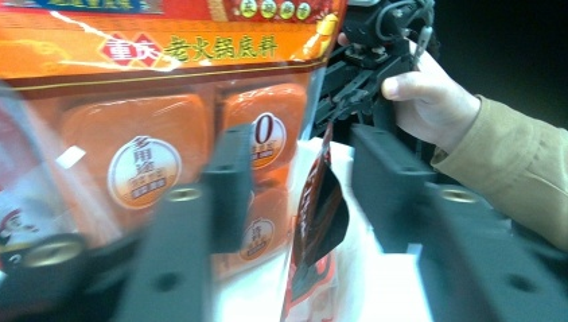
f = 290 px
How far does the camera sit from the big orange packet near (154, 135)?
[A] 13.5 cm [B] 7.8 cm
[A] 13.5 cm
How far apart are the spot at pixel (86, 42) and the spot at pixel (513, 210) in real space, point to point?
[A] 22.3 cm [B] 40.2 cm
[B] 40.2 cm
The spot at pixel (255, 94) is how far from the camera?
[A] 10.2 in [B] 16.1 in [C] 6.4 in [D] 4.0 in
[C] 6.4 in
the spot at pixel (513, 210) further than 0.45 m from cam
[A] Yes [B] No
[B] No
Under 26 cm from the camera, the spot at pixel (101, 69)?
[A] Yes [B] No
[A] Yes
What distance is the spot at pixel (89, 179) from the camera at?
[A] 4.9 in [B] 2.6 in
[A] 4.9 in
